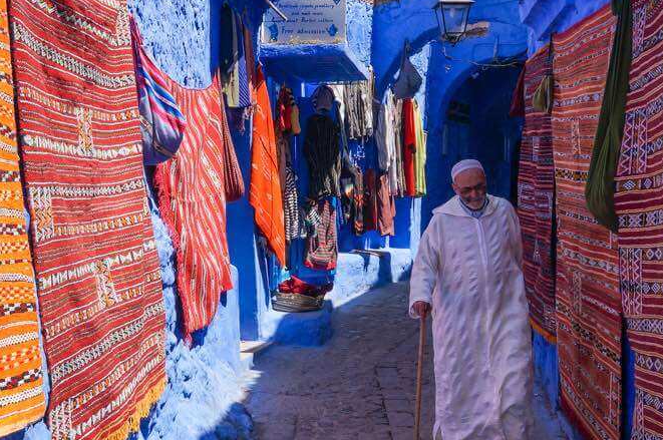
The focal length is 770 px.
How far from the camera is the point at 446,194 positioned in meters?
17.3

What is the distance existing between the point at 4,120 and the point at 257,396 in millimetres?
4508

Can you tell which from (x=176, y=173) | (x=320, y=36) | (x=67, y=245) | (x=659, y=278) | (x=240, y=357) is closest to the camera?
(x=67, y=245)

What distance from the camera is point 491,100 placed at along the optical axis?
1877 cm

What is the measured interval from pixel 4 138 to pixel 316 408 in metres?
4.41

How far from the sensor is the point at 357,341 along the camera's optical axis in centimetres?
878

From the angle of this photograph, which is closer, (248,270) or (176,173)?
(176,173)

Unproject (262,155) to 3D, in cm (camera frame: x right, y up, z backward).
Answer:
(-75, 69, -820)

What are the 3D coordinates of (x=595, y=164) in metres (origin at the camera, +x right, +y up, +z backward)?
(1.31, 0.28, -4.00)

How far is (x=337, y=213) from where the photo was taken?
38.3ft

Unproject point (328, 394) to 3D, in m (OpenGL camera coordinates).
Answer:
(-0.03, -1.49, -6.60)

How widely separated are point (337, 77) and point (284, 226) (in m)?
2.20

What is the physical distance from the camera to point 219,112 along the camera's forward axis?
19.9 ft

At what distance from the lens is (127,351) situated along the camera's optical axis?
10.8 ft

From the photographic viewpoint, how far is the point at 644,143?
3.56 m

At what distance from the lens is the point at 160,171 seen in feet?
14.2

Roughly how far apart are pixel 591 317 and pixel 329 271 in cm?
640

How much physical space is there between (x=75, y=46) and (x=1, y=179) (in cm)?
95

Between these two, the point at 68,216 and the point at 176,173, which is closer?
the point at 68,216

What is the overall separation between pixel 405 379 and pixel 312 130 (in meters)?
4.31

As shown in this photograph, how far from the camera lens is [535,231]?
21.2ft

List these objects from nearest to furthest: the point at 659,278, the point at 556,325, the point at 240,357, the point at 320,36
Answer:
the point at 659,278 → the point at 556,325 → the point at 240,357 → the point at 320,36

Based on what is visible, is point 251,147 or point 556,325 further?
point 251,147
